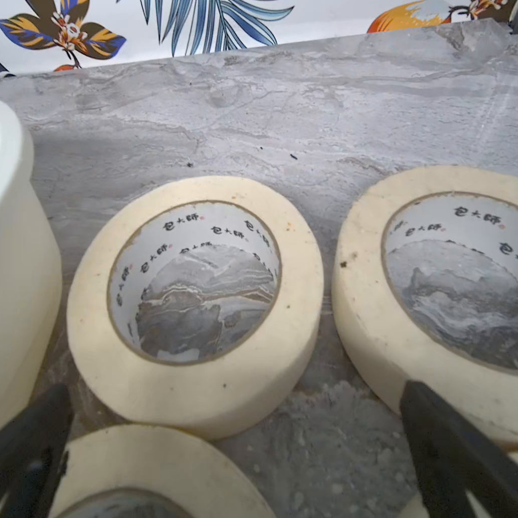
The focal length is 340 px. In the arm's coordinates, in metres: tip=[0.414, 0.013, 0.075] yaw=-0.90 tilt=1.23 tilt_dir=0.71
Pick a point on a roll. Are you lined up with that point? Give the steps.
Roll: pixel (208, 396)
Going straight down, the gripper lands at: (257, 452)
Gap right in the image: about -0.015 m
Gap up in the image: about 0.010 m
Image right, in the arm's axes = (cos(yaw), sin(yaw)) = (cos(-0.90), sin(-0.90)) = (0.622, -0.783)
Image up, in the arm's axes = (-sin(yaw), cos(yaw)) = (0.783, 0.622)
Move = gap right * image right + gap up * image up = -0.015 * (0.622, -0.783) + 0.010 * (0.783, 0.622) = (-0.001, 0.018) m
New position = tip + move = (0.414, 0.013) + (-0.001, 0.018) = (0.413, 0.031) m
Distance to move = sqrt((-0.001)^2 + 0.018^2) = 0.018 m
Lined up (within 0.02 m)? 0.018 < 0.02, so yes
